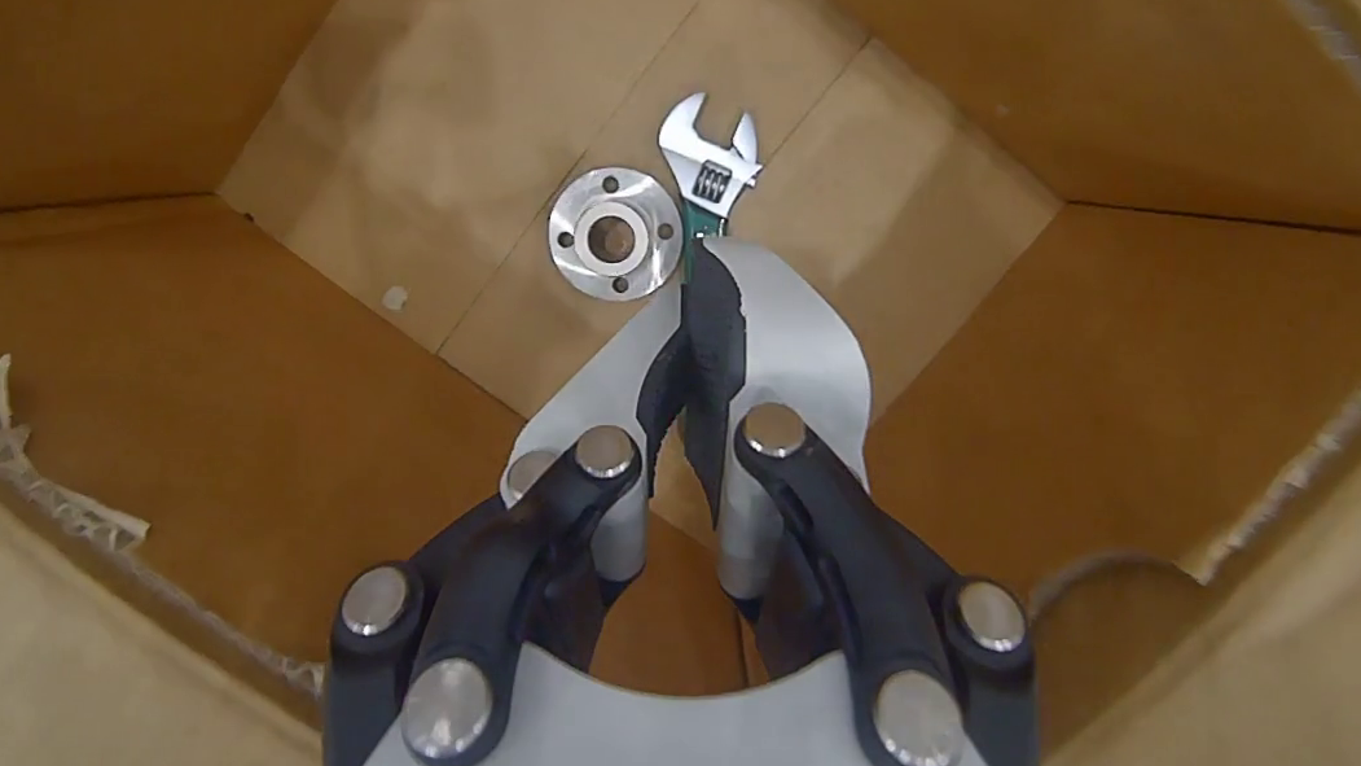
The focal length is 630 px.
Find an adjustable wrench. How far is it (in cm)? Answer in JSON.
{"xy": [712, 152], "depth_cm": 25.4}
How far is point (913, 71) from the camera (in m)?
0.25
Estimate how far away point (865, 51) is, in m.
0.25
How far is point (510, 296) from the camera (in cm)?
27.3
